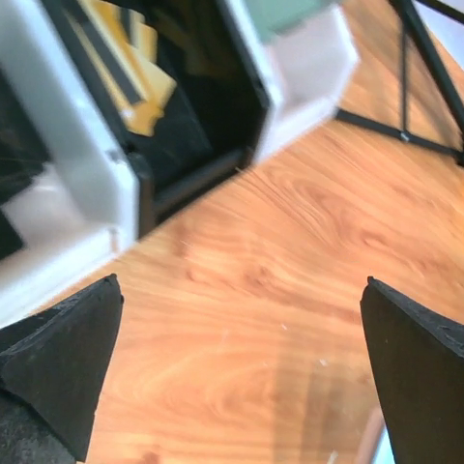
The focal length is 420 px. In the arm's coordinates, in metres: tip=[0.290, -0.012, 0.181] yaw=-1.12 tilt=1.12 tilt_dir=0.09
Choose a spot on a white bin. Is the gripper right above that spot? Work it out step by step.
White bin: pixel (81, 155)
Going straight down, the gripper lands at: (91, 282)
Gap right in the picture: about -0.027 m
Gap up in the picture: about 0.071 m
Picture right, in the arm's axes = (cos(yaw), sin(yaw)) = (cos(-1.12), sin(-1.12)) = (0.436, -0.900)
Picture up, in the arm's axes = (-sin(yaw), cos(yaw)) = (0.900, 0.436)
Move = gap right * picture right + gap up * picture up = -0.027 * (0.436, -0.900) + 0.071 * (0.900, 0.436) = (0.052, 0.055) m
Target = tip + move = (0.290, -0.012) + (0.052, 0.055) = (0.342, 0.043) m
Distance to move = sqrt(0.052^2 + 0.055^2) = 0.076 m
Lined up (within 0.02 m)? 0.076 >= 0.02, so no
